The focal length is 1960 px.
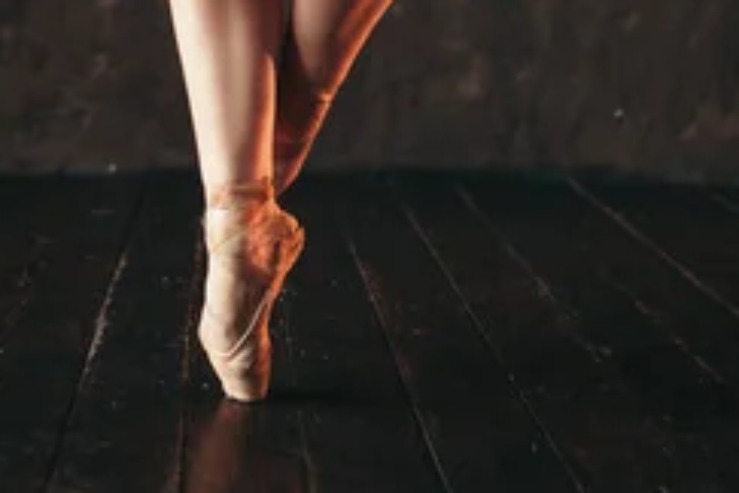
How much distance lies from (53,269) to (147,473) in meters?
0.88

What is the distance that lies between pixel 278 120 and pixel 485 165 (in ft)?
4.42

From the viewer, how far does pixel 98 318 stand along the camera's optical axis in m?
2.10

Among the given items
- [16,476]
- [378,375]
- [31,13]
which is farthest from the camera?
[31,13]

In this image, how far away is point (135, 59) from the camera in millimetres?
3092

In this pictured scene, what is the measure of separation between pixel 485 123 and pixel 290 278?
2.95ft

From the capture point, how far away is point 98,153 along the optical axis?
311 centimetres

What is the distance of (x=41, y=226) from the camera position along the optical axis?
2649 millimetres

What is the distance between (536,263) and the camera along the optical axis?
2457 millimetres

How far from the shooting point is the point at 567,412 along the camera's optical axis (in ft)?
5.73

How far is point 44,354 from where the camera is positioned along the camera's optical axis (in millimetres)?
1918

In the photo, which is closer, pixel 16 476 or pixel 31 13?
pixel 16 476

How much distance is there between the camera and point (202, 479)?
59.3 inches

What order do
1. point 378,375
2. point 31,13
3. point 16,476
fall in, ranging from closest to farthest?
point 16,476, point 378,375, point 31,13

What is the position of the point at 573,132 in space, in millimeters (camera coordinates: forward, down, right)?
(3163, -184, 327)

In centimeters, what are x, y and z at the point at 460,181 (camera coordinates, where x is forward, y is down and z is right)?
(310, -10, 14)

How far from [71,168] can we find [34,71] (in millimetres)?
166

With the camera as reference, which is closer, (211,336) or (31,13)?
(211,336)

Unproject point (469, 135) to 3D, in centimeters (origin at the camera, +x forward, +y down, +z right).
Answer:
(315, -18, 16)

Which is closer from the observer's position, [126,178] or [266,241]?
[266,241]

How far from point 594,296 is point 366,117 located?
0.95 metres

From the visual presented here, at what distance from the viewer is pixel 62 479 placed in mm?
1497

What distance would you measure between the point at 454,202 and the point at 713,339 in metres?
0.89
